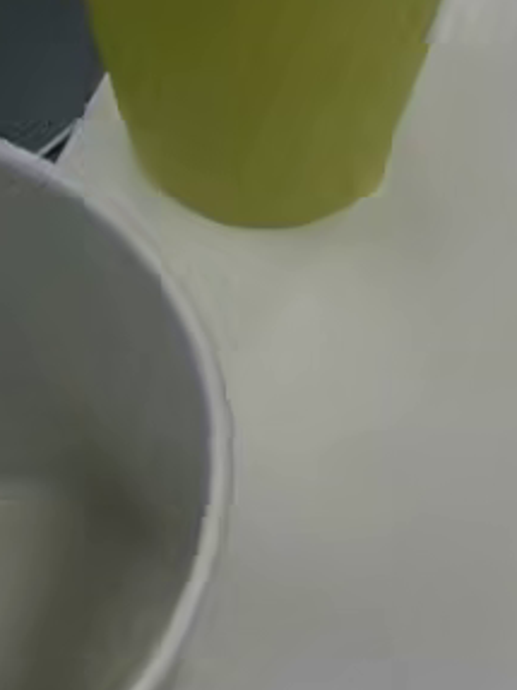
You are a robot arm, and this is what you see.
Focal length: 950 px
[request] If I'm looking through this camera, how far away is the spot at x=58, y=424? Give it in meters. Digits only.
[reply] 0.414
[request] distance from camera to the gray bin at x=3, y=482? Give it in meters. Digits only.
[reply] 0.459
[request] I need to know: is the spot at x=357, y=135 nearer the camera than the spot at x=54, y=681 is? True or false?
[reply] false
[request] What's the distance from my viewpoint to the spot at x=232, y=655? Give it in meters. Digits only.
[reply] 0.449
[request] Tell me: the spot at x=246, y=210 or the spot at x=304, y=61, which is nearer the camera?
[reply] spot at x=304, y=61
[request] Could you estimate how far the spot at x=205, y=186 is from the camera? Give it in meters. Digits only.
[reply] 0.542
